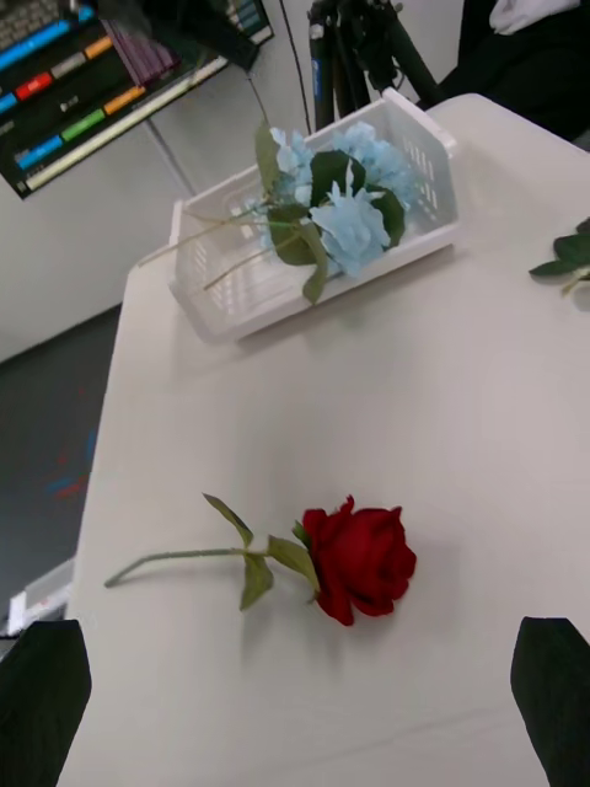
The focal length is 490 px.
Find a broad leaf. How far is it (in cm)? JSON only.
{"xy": [257, 578], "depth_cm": 37.1}
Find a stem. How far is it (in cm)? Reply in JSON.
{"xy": [199, 553], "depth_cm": 43.8}
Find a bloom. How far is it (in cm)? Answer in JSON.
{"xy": [353, 234], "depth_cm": 54.2}
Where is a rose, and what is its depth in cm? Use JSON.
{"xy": [371, 561], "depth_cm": 32.1}
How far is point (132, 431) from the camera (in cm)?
61.9
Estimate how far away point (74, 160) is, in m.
1.575
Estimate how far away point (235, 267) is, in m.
0.748
